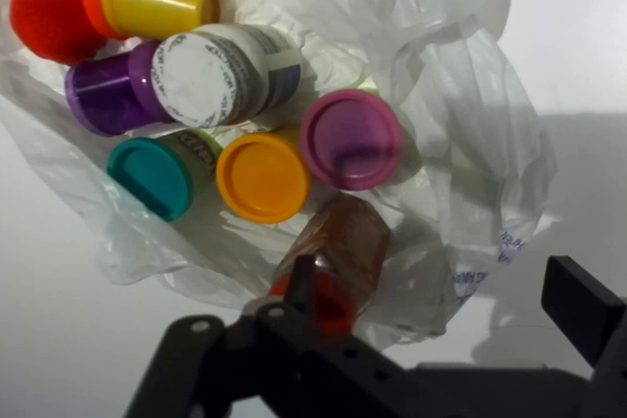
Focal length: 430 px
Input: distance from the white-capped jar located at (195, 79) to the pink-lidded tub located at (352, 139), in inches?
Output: 3.0 in
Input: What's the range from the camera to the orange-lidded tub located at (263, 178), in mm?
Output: 233 mm
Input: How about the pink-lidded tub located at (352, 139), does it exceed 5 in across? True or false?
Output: false
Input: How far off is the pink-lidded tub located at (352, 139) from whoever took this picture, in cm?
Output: 21.2 cm
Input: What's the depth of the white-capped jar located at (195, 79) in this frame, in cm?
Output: 18.1 cm
